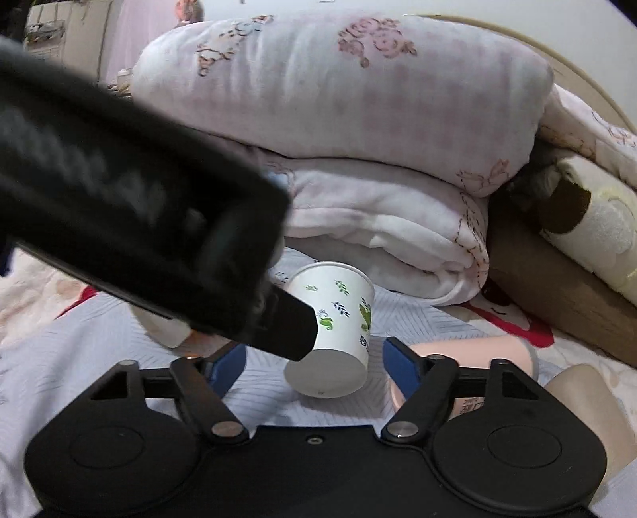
How far into the scene is the spot at pixel 182,94, counting from the camera?
[1] 8.0cm
[2] 32.9cm
[3] 66.8cm
[4] 16.2cm
2
Of the spot at pixel 112,384 and the orange cup seen at 203,343, which one is farther from the camera?
[1] the spot at pixel 112,384
[2] the orange cup seen at 203,343
2
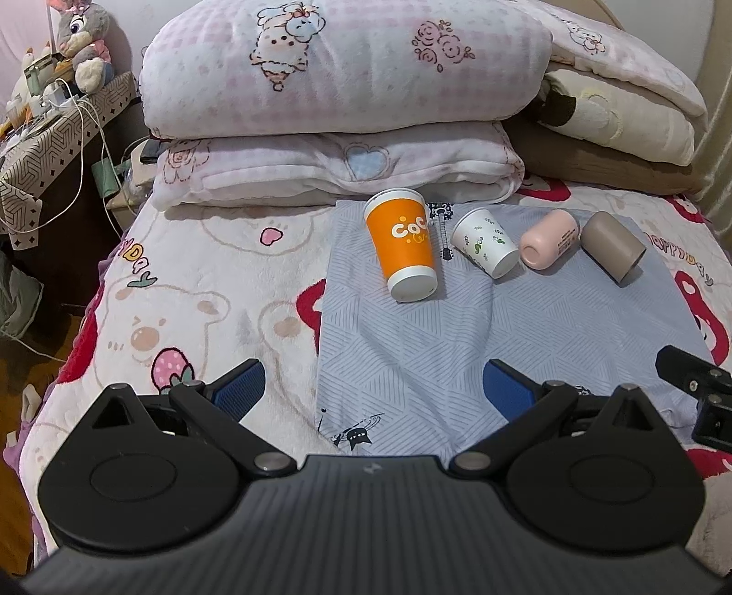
How far into the scene is the small white leaf-print cup seen at 483,240, counting from the camera?
[1] 42.6cm
[2] 74.8cm
1
Of the spot at pixel 557,149 and the taupe cup seen at 612,244, which one is farther from the camera?
[1] the spot at pixel 557,149
[2] the taupe cup seen at 612,244
1
